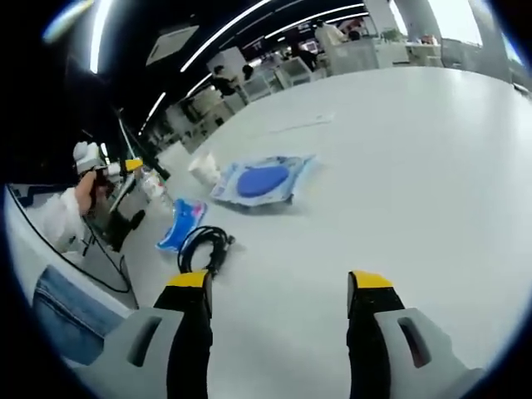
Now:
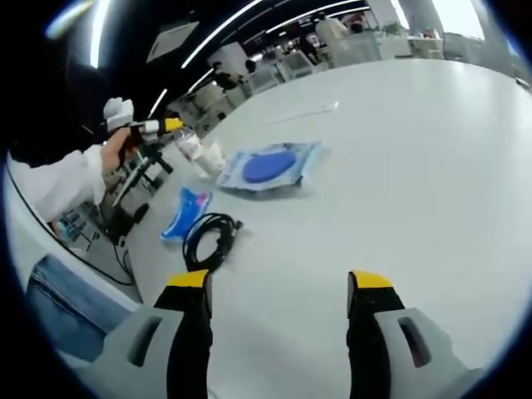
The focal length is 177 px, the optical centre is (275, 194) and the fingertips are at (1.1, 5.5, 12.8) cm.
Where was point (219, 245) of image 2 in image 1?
[212, 259]
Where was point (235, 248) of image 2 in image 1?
[228, 262]
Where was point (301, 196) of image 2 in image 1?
[294, 211]
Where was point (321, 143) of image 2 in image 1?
[314, 157]
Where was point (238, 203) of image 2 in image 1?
[231, 216]
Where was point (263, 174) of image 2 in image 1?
[256, 189]
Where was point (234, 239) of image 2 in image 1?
[226, 253]
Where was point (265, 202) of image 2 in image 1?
[258, 217]
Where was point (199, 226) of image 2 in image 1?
[194, 238]
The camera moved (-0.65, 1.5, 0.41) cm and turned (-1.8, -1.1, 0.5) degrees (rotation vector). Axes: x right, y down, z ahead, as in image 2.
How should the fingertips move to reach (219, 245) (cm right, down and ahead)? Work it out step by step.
In image 1: (212, 259)
Lens distortion: small
Corrected for the turn = (212, 259) rotated by (1.8, 1.1, -0.5) degrees = (217, 253)
Shift in y = 253 − 245 = 8 px, too small to triangulate
Estimated depth ≈ 22.2 cm
Right of the camera ≈ -7.5 cm
Down from the camera ≈ 6.9 cm
From the fingertips = (right, down, depth) − fingertips = (-7.5, 6.9, 22.2) − (1.1, 5.5, 12.8) = (-8.6, 1.4, 9.4) cm
Would closing now pinch that exact spot? no
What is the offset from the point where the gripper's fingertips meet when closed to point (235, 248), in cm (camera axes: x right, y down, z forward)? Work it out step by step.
In image 1: (228, 262)
Lens distortion: small
Corrected for the turn = (228, 262) rotated by (1.8, 1.1, -0.5) degrees = (233, 256)
Shift in y = 256 − 248 = 8 px, too small to triangulate
Estimated depth ≈ 22.9 cm
Right of the camera ≈ -5.4 cm
Down from the camera ≈ 7.4 cm
From the fingertips = (right, down, depth) − fingertips = (-5.4, 7.4, 22.9) − (1.1, 5.5, 12.8) = (-6.5, 1.9, 10.1) cm
Would closing now pinch that exact spot? no
